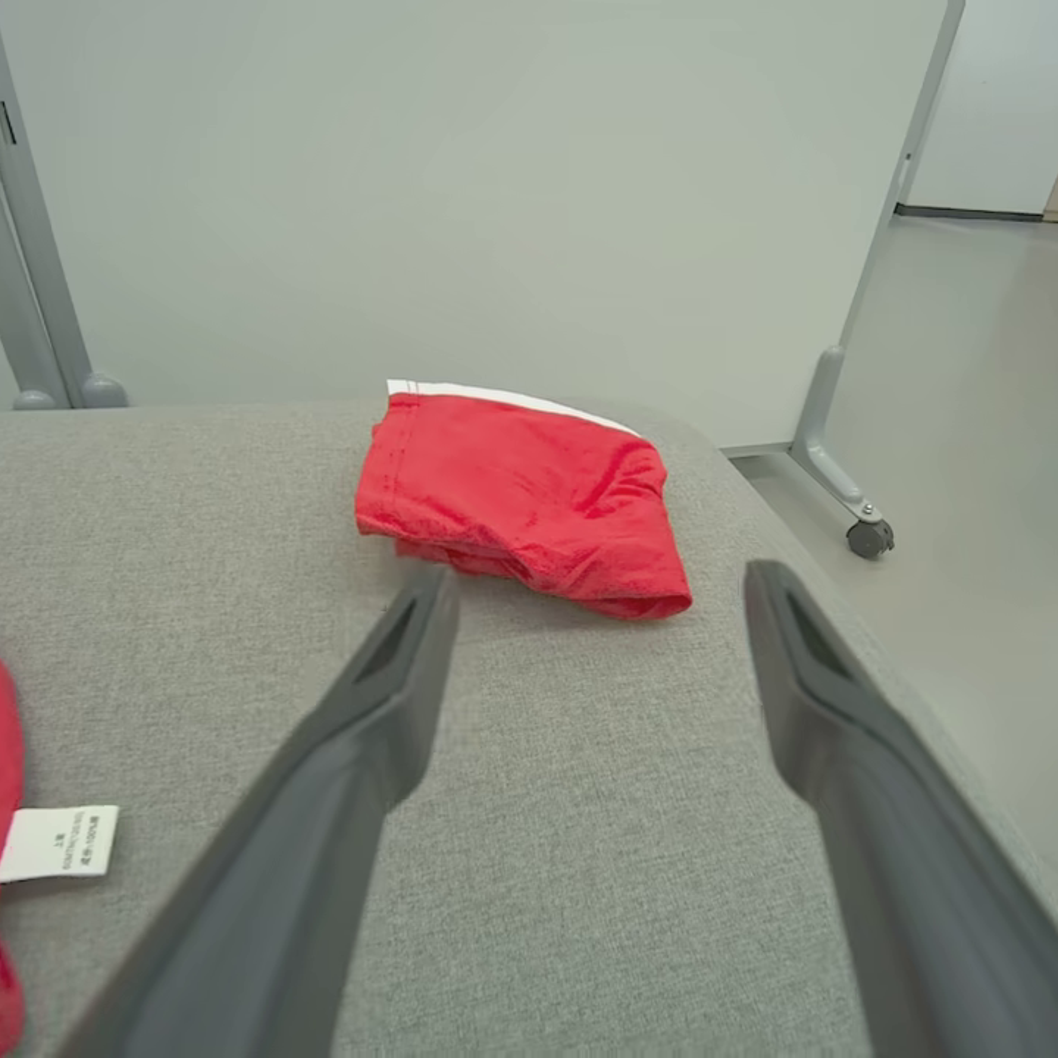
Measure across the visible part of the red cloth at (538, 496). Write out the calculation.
True span ≈ 15.3 cm
Endpoints: (370, 446), (671, 536)
Span in pixels = sqrt((671 - 370)^2 + (536 - 446)^2) = 314 px
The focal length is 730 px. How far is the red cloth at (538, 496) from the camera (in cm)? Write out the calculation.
Depth = focal length * true span / span in pixels = 730 * 15.3 / 314 = 35.6 cm
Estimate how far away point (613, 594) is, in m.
0.319
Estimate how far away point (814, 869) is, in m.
0.257
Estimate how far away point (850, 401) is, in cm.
154.4
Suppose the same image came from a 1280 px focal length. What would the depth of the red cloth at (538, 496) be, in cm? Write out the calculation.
Depth = focal length * true span / span in pixels = 1280 * 15.3 / 314 = 62.4 cm
